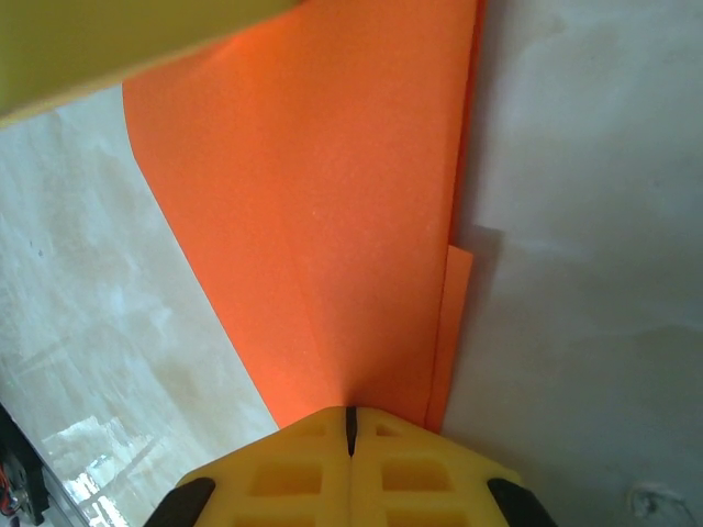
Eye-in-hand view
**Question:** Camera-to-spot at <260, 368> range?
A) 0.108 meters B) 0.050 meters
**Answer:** A

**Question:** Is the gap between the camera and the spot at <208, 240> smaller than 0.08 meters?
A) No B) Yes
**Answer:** A

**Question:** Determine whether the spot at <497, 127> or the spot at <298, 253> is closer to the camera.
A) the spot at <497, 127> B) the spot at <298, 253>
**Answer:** A

